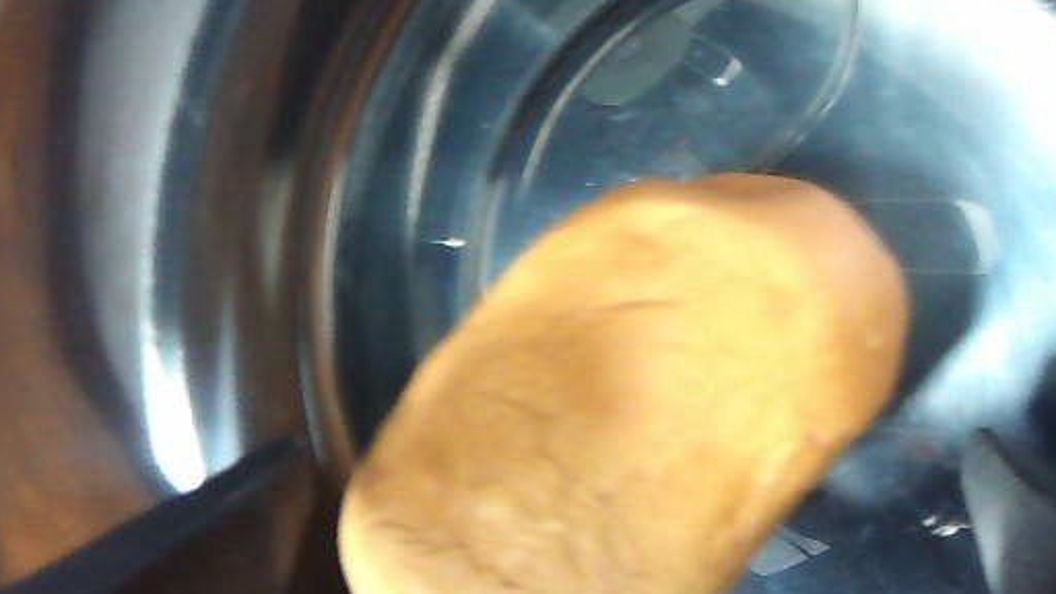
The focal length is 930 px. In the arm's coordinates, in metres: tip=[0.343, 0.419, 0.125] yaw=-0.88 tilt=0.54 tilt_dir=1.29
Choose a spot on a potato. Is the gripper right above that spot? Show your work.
Potato: at (619, 432)
Where the gripper would land: (642, 463)
Offset right in the picture ≈ 0.002 m
Offset up in the picture ≈ 0.007 m
Picture right, in the arm's axes = (cos(yaw), sin(yaw)) = (cos(-0.88), sin(-0.88)) = (0.637, -0.771)
Picture up, in the arm's axes = (-sin(yaw), cos(yaw)) = (0.771, 0.637)
Move = offset right · picture right + offset up · picture up = 0.002 · (0.637, -0.771) + 0.007 · (0.771, 0.637) = (0.007, 0.003) m
Target = tip + move = (0.343, 0.419) + (0.007, 0.003) = (0.350, 0.422) m
Length of the move = √(0.007² + 0.003²) = 0.008 m
Lined up (within 0.02 m)? 0.008 < 0.02, so yes
